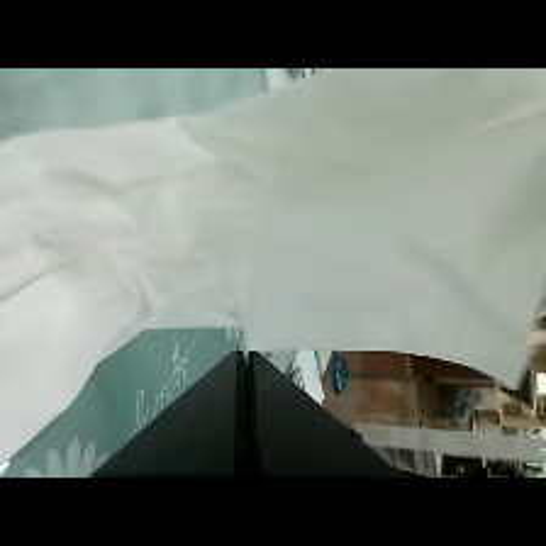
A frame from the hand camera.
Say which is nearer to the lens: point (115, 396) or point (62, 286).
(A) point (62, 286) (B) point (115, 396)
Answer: A
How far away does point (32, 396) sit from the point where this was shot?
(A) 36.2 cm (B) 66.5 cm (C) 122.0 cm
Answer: A
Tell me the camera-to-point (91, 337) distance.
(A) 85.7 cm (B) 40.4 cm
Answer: B
